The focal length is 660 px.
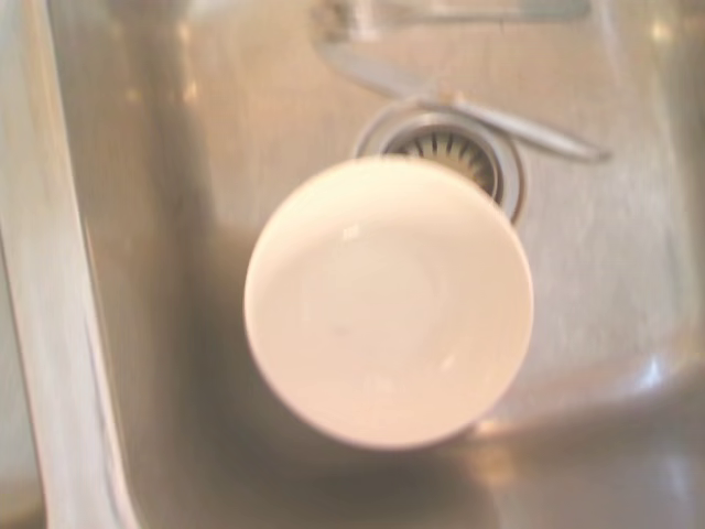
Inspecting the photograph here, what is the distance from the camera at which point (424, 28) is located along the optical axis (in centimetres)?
43.7

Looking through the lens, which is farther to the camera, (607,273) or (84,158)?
(607,273)

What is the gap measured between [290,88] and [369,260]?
0.137 metres

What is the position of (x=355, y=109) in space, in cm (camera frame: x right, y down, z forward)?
(-0.4, -10.4, 43.3)

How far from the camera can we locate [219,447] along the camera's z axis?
1.275 feet

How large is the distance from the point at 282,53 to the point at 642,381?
0.326m

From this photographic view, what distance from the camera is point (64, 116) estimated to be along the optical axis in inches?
9.66

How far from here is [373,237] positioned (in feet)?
1.200

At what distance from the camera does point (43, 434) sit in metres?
0.244

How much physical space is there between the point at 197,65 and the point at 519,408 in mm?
308

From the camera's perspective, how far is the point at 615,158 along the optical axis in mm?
454

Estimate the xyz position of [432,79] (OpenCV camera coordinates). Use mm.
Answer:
(47, -125, 439)

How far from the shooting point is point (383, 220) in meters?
0.362

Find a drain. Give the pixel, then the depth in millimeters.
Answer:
[458,154], 441 millimeters

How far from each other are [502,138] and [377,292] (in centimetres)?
15.3

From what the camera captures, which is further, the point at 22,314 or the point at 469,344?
the point at 469,344

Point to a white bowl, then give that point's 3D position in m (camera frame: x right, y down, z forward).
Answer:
(388, 301), at (0.015, 0.019, 0.369)

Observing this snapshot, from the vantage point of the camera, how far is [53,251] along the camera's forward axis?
244 millimetres
